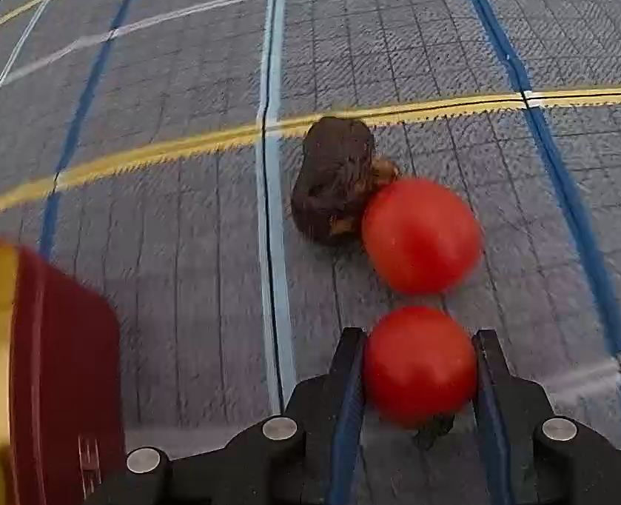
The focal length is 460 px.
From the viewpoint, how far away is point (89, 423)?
0.12 metres

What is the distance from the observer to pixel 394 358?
0.10 meters

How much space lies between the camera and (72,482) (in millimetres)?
101

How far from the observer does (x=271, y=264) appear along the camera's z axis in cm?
15.0

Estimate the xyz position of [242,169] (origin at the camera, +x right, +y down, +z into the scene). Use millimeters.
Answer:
(-26, -31, 169)

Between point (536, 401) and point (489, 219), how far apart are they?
0.07m

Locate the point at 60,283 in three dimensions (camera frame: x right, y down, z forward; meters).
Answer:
(-0.076, 0.010, 0.122)

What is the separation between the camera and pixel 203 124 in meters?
0.18

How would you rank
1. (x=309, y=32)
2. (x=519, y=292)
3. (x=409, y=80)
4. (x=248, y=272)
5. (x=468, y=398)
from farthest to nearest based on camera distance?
(x=309, y=32)
(x=409, y=80)
(x=248, y=272)
(x=519, y=292)
(x=468, y=398)

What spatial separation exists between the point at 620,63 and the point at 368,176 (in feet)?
0.47

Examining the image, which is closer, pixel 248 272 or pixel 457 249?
pixel 457 249

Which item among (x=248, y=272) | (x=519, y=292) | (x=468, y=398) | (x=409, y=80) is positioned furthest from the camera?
(x=409, y=80)

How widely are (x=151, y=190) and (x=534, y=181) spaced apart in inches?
5.71

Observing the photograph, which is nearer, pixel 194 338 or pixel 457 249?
pixel 457 249

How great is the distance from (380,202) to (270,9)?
0.496 ft

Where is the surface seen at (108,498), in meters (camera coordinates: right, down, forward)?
(-0.037, 0.042, 0.065)

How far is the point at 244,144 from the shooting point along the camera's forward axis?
6.84 inches

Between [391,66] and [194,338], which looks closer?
[194,338]

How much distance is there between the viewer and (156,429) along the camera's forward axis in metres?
0.13

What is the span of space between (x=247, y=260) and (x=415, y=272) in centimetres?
6.1

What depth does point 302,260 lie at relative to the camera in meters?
0.15

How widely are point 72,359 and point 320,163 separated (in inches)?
3.66

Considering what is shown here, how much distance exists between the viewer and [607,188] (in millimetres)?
136
